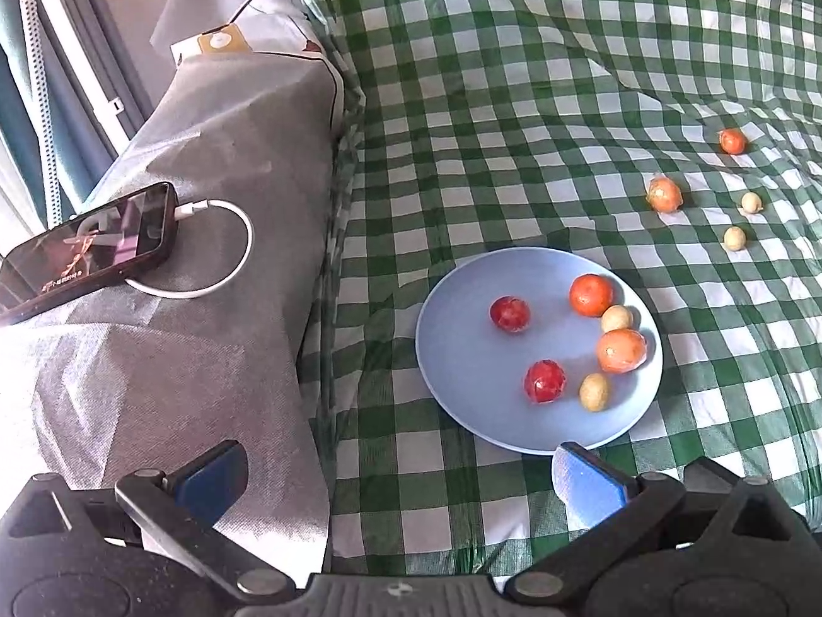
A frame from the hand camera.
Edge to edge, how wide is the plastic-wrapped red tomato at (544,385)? 0.032 m.
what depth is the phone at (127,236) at 0.252 m.
